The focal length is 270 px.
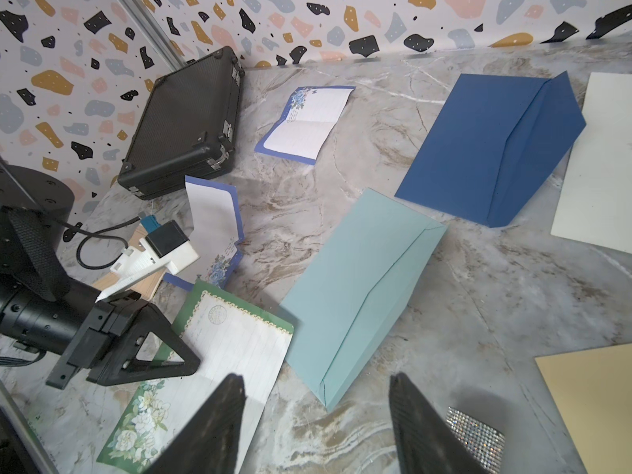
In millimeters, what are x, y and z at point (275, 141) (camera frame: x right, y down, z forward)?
(-70, -153, 456)

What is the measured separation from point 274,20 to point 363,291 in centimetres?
53.0

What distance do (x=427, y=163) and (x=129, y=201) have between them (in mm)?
565

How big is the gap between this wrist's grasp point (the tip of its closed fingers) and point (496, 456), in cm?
17.8

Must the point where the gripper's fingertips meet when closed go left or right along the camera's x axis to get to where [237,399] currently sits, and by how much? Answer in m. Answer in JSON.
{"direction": "left", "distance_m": 0.028}

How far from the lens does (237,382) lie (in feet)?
0.295

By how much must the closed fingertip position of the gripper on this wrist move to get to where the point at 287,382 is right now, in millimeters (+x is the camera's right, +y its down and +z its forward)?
(-31, 94, 190)

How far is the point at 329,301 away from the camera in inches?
12.12

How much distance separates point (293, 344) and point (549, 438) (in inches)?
8.95

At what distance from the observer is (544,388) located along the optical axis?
21.3 cm

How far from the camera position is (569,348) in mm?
218

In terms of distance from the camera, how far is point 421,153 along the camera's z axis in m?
0.353

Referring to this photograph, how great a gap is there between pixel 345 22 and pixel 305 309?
475 millimetres

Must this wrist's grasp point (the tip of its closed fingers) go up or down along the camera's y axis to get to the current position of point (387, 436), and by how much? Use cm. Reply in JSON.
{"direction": "down", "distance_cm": 11.4}

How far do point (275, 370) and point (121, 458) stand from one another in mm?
167

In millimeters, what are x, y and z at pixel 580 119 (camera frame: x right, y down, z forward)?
(264, -109, 261)

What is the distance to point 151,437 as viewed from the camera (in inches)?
10.67

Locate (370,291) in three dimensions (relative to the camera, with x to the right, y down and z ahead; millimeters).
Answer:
(61, 56, 297)

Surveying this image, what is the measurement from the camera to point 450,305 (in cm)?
26.3

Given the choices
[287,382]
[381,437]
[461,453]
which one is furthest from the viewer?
[287,382]

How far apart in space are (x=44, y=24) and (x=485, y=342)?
2.902 ft

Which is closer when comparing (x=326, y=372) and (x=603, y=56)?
(x=326, y=372)

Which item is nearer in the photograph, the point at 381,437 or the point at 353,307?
the point at 381,437

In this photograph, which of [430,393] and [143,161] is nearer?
[430,393]

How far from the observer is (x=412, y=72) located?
43.1cm

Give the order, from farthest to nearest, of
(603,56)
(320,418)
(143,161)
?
(143,161), (603,56), (320,418)

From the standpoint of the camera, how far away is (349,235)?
33.7 centimetres
